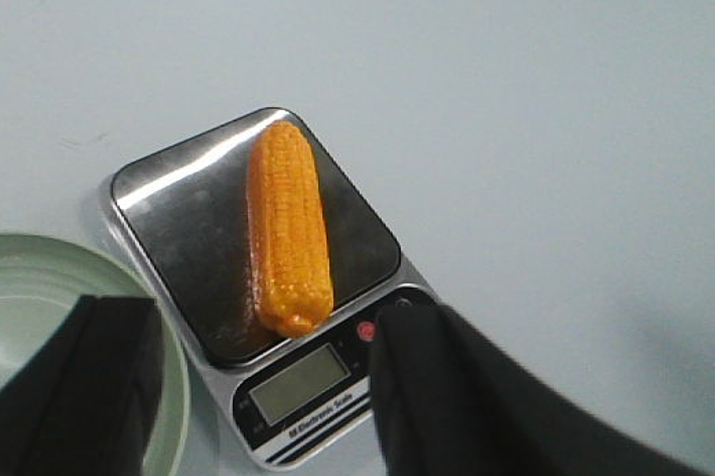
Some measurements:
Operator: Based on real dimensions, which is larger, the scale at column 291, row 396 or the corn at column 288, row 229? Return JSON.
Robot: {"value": "scale"}
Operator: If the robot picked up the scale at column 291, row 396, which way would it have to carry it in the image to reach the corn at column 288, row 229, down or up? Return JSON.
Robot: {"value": "up"}
